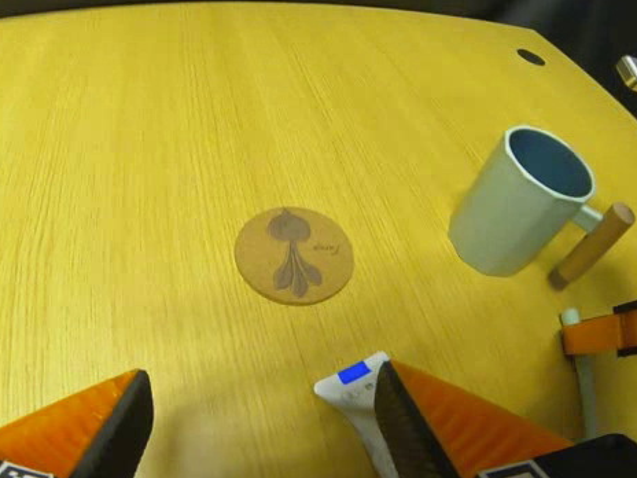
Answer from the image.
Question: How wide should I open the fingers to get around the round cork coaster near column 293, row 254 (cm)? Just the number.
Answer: 7.3

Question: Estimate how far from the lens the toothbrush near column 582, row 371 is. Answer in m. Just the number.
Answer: 0.203

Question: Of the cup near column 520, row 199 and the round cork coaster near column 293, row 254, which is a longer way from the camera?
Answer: round cork coaster

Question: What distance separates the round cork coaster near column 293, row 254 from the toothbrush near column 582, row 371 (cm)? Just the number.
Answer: 21.2

